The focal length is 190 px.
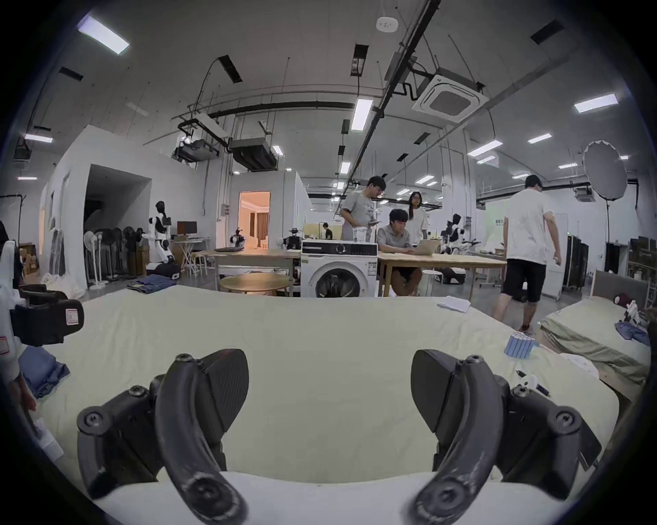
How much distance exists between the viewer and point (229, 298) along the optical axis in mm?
875

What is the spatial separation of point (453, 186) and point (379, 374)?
6.979m

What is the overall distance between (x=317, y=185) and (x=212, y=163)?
4529 mm

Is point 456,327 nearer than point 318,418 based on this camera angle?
No

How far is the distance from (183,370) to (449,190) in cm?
733.4

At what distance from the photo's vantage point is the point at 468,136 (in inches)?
189.86

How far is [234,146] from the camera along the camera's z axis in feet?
14.217

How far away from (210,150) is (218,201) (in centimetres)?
164.4

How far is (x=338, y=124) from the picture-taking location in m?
5.846

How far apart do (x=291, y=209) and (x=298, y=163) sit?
3.101 metres

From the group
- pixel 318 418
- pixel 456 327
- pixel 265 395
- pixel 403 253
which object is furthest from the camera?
pixel 403 253

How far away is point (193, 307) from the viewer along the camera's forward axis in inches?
27.77

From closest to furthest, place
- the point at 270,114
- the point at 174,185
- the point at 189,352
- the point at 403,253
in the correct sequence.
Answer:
the point at 189,352 → the point at 403,253 → the point at 174,185 → the point at 270,114

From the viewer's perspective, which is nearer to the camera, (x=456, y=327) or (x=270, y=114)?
(x=456, y=327)

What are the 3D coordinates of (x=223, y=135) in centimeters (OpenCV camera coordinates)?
(-258.4, -311.8, 365.8)

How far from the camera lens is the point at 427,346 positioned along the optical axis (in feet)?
1.644

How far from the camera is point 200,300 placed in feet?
2.620

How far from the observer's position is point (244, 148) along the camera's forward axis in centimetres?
440.7

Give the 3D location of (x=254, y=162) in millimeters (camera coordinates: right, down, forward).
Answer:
(-2220, -3006, 5070)

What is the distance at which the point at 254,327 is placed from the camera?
613 millimetres

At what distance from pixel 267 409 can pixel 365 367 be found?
25.0 centimetres

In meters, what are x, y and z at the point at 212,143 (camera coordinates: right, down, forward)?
(-3.589, -3.712, 4.584)

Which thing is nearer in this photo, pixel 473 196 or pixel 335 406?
pixel 335 406
